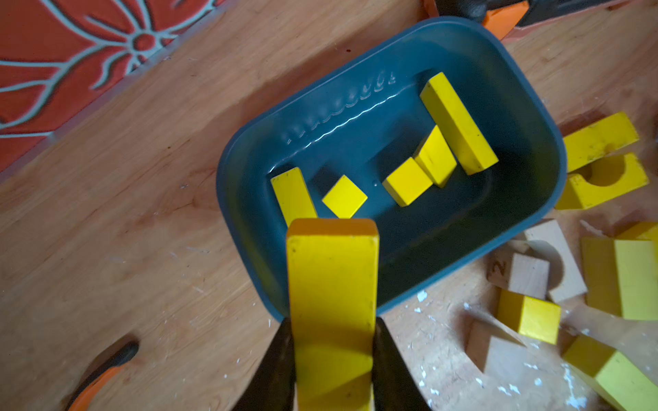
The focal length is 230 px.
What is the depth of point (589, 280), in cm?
21.1
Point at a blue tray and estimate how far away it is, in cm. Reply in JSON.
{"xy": [353, 124], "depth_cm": 23.9}
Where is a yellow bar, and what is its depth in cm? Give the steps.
Pixel: (332, 247)
Edge pixels: (290, 314), (375, 314)
Size in pixels = 375 - 290 = 85 px
True size ~ 2.8 cm
Depth = focal length * true size / size in pixels = 230 * 2.8 / 85 = 7.6 cm
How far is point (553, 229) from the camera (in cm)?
19.4
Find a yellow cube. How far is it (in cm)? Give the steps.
Pixel: (345, 197)
Edge pixels: (332, 211), (356, 185)
Size in pixels = sqrt((356 - 332)**2 + (211 - 185)**2) = 35 px
True size ~ 3.0 cm
Depth = focal length * true size / size in pixels = 230 * 3.0 / 35 = 19.7 cm
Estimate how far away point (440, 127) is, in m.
0.227
